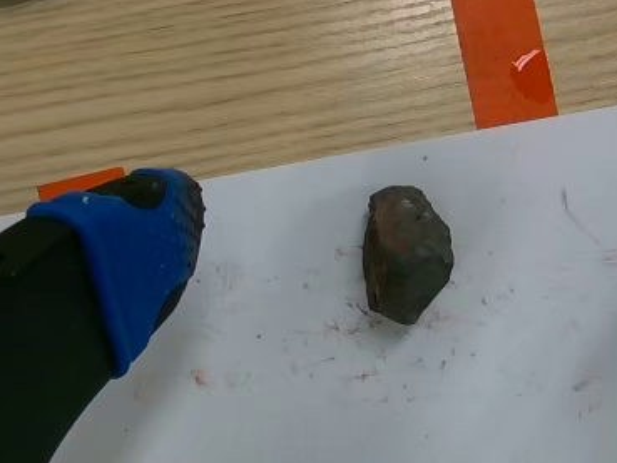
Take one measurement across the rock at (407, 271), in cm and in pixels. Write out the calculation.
True span ≈ 3.0 cm
Endpoints: (407, 186), (407, 325)
Apparent span = 325 − 186 = 139 px
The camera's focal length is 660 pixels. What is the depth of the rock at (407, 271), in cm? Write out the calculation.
Depth = focal length × true span / apparent span = 660 × 3.0 / 139 = 14.2 cm
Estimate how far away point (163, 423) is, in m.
0.15
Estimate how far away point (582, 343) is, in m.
0.15
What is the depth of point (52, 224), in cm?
8.4
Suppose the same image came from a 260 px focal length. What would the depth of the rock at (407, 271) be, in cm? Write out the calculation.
Depth = focal length × true span / apparent span = 260 × 3.0 / 139 = 5.6 cm
